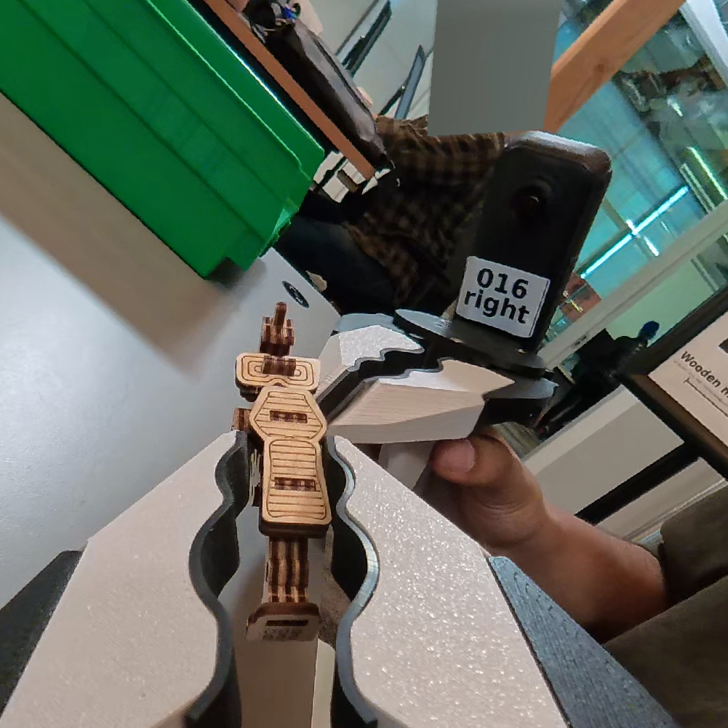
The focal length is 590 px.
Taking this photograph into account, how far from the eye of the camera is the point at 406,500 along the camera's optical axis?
107 mm

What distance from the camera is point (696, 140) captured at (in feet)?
17.115

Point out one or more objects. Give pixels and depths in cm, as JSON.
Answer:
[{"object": "wooden model", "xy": [289, 482], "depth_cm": 12.7}, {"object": "green bin", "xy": [81, 25], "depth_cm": 37.7}]

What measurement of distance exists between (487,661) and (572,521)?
0.308 m

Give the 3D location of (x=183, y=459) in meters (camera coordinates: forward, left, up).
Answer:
(0.255, 0.082, -0.044)

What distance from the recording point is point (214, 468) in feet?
0.367

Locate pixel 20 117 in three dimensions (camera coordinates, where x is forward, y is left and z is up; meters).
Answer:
(0.390, 0.219, 0.150)

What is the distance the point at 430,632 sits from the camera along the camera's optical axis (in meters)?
0.076

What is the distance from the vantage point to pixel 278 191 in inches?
15.91

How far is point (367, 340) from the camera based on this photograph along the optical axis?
0.231m

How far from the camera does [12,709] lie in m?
0.058

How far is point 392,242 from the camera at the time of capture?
2.174m
